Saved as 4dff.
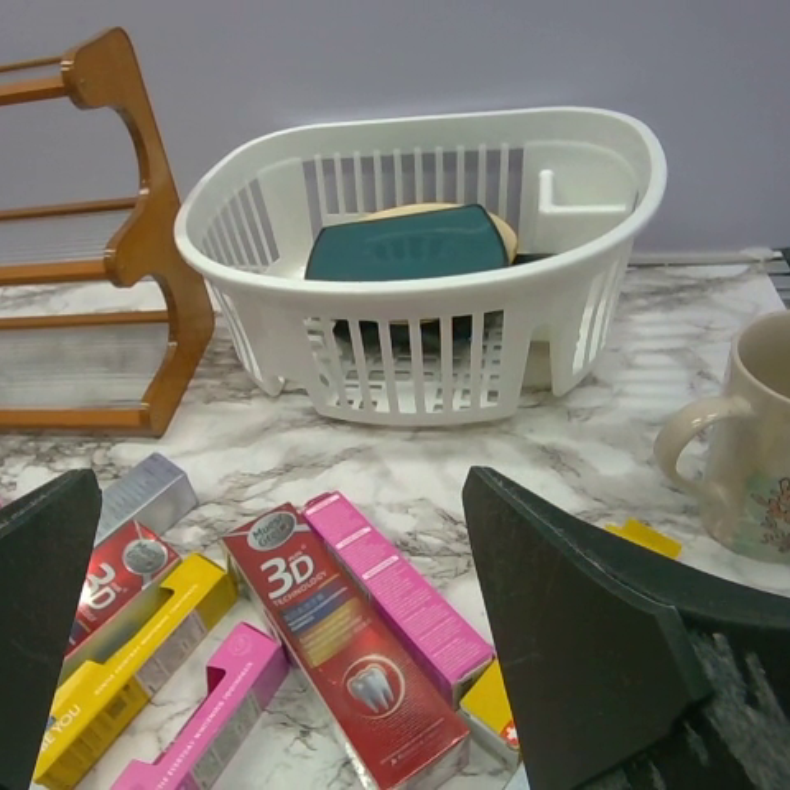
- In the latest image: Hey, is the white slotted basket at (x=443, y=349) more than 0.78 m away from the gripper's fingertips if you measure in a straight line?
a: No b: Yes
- a: No
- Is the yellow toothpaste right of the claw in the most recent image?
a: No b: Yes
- a: No
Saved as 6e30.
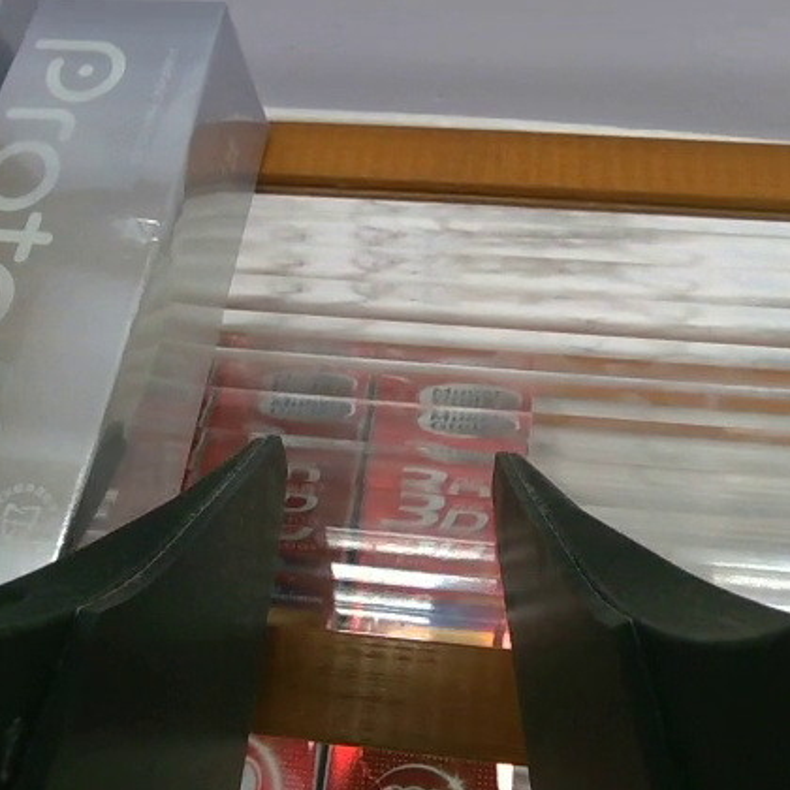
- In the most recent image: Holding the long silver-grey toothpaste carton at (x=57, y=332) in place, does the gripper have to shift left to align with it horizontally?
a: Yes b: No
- a: Yes
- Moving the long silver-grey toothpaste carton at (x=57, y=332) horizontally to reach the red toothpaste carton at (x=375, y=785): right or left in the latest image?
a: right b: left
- a: right
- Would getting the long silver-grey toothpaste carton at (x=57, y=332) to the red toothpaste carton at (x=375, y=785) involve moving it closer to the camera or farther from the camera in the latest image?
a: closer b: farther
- b: farther
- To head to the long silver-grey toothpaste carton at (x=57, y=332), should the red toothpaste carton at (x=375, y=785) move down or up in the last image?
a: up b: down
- a: up
